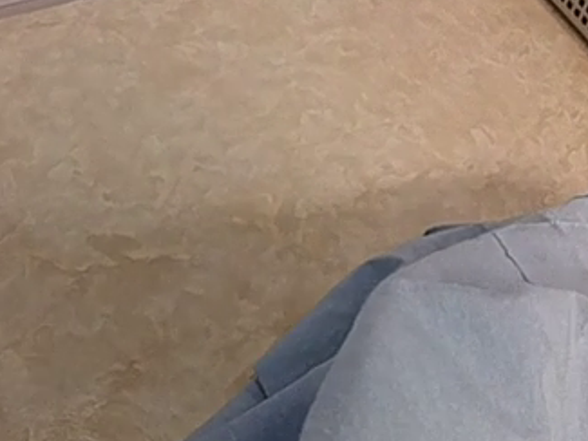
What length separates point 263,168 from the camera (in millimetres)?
377

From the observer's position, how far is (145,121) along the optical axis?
14.77 inches

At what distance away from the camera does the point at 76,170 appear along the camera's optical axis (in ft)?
1.135

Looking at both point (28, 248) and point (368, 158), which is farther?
point (368, 158)

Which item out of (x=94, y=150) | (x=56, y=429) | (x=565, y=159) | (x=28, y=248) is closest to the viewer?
(x=56, y=429)

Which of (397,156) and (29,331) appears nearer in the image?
(29,331)

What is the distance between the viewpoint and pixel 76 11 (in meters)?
0.412

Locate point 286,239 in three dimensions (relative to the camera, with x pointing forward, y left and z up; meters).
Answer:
(0.355, 0.004, -0.010)

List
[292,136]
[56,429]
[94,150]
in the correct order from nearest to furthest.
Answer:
[56,429] < [94,150] < [292,136]

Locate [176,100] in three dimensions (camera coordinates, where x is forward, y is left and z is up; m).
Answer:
(0.389, 0.072, 0.075)

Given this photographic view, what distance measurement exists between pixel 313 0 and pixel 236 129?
153 mm

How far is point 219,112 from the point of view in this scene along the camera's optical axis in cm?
39.2

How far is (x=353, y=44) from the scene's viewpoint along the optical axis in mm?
457

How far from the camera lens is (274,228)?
357 mm

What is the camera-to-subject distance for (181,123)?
0.380m

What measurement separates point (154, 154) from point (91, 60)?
0.287ft

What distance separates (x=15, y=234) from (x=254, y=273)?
13.0cm

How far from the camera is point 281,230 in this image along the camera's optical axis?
0.358 m

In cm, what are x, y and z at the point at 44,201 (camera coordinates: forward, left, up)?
(33.1, 13.6, 1.1)

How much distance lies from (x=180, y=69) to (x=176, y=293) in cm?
16.0

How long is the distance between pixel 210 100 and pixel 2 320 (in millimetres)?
188

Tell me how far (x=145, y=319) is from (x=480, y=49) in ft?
1.139

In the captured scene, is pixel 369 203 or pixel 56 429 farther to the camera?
pixel 369 203
